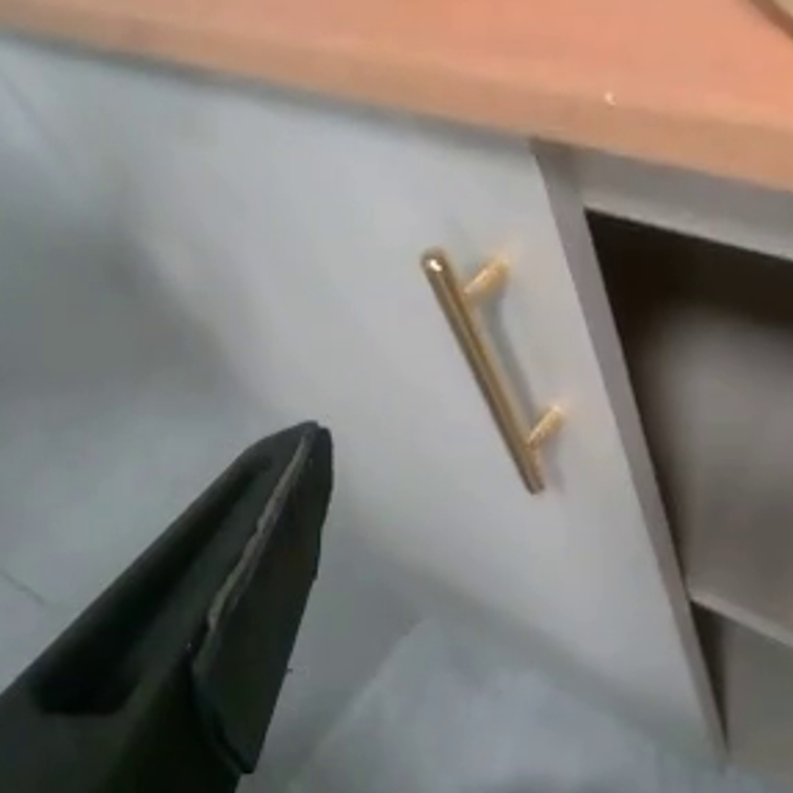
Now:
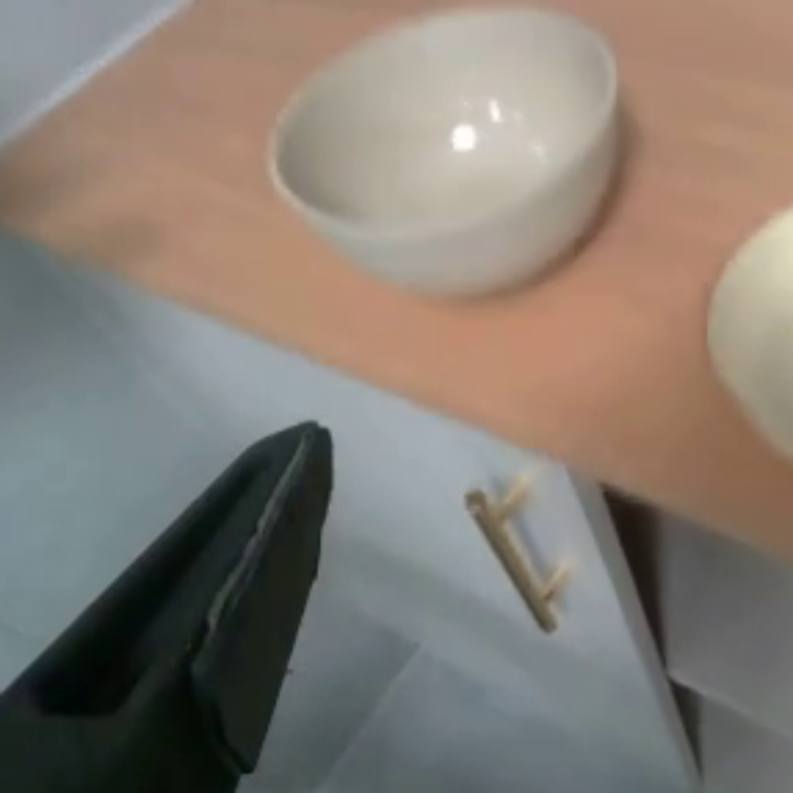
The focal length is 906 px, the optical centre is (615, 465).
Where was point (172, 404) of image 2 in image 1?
[153, 306]
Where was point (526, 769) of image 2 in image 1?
[532, 755]
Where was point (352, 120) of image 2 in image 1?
out of view
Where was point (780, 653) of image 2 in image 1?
out of view
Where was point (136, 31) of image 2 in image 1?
out of view
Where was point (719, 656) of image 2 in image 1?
[745, 571]
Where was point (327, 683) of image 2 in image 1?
[321, 653]
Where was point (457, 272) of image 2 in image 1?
out of view
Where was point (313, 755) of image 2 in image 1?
[303, 733]
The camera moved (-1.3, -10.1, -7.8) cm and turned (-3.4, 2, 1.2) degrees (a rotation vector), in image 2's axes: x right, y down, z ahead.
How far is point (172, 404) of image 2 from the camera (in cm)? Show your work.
Same point in image 1: (153, 306)
Lens distortion: small
Corrected for the turn = (153, 306) rotated by (3.4, -2, -1.2) degrees = (103, 257)
Parallax in y = 257 - 404 = -147 px
Pixels from centre = 257 - 465 = -208 px
Depth = (focal length * move down - pixels from centre * move ahead) / parallax = (906 * (-10.1) - (-208) * (-7.8)) / (-147) = (-9150.6 - 1622.4) / (-147) = -10773 / (-147) = 73.3 cm
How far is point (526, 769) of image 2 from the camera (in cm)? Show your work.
Same point in image 1: (532, 755)
Lens distortion: small
Corrected for the turn = (532, 755) rotated by (3.4, -2, -1.2) degrees = (507, 700)
Parallax in y = 700 - 769 = -69 px
Pixels from centre = 700 - 465 = 235 px
Depth = (focal length * move down - pixels from centre * move ahead) / parallax = (906 * (-10.1) - 235 * (-7.8)) / (-69) = (-9150.6 - (-1833)) / (-69) = -7317.6 / (-69) = 106.1 cm
